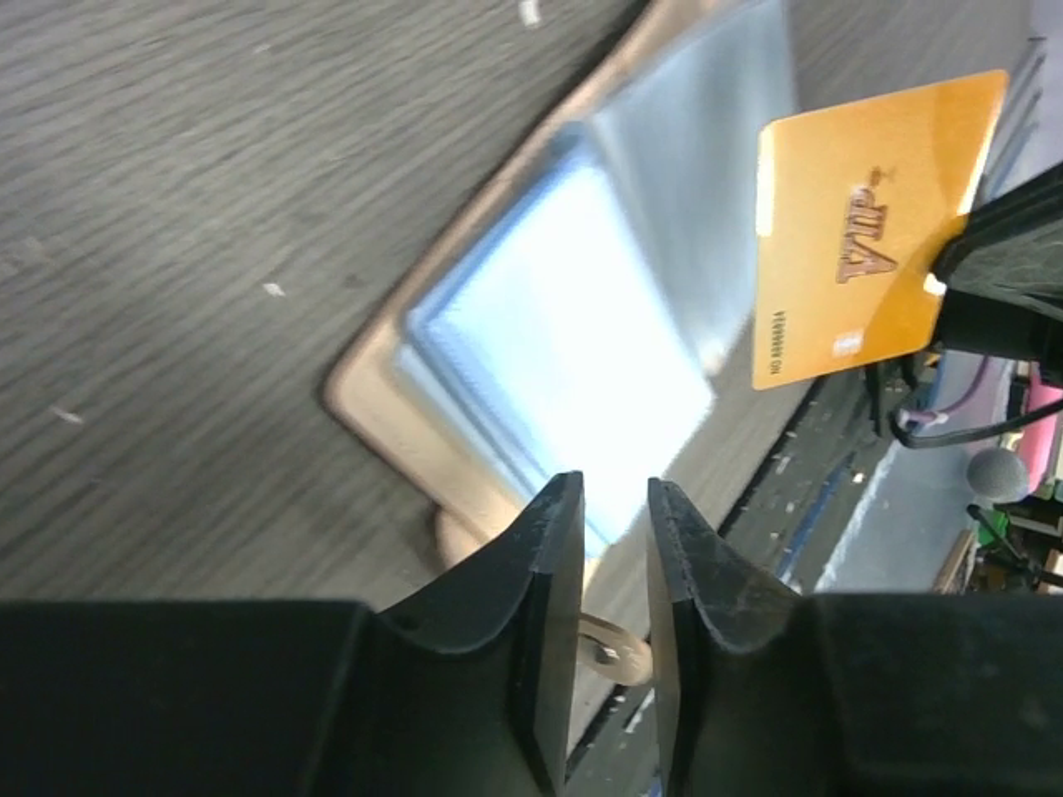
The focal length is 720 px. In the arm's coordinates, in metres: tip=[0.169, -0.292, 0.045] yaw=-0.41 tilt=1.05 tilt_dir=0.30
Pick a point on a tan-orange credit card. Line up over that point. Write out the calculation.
Tan-orange credit card: at (871, 161)
Where the gripper would land: (523, 463)
Offset right in the image ≈ 0.053 m
Offset up in the image ≈ 0.067 m
Image right, in the arm's axes = (cos(yaw), sin(yaw)) = (cos(-0.41), sin(-0.41)) = (0.917, -0.399)
Image up, in the arm's axes = (-sin(yaw), cos(yaw)) = (0.399, 0.917)
Move = offset right × image right + offset up × image up = 0.053 × (0.917, -0.399) + 0.067 × (0.399, 0.917) = (0.075, 0.040) m
Target = tip + move = (0.169, -0.292) + (0.075, 0.040) = (0.244, -0.252) m
Distance to move = √(0.075² + 0.040²) = 0.085 m
Lined up already (within 0.02 m)? 0.085 ≥ 0.02, so no
